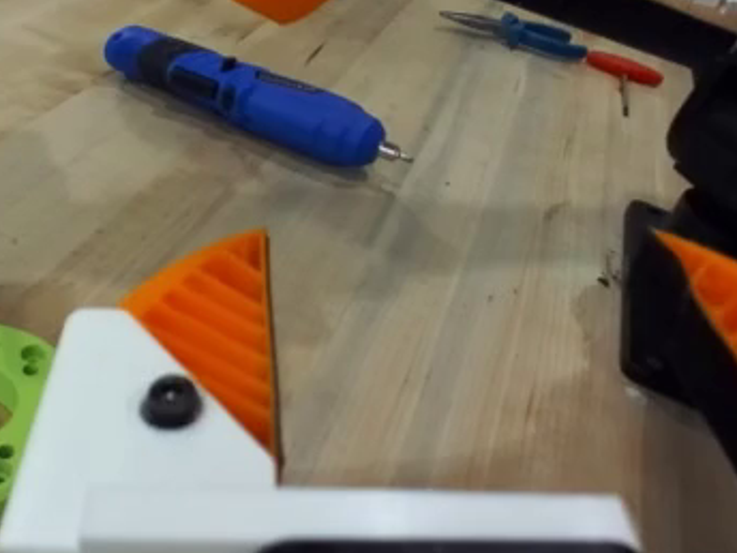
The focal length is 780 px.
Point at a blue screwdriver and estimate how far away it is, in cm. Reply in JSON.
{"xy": [271, 103], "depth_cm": 52.5}
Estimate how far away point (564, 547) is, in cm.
8.3
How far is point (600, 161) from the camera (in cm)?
64.2
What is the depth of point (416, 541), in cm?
8.5
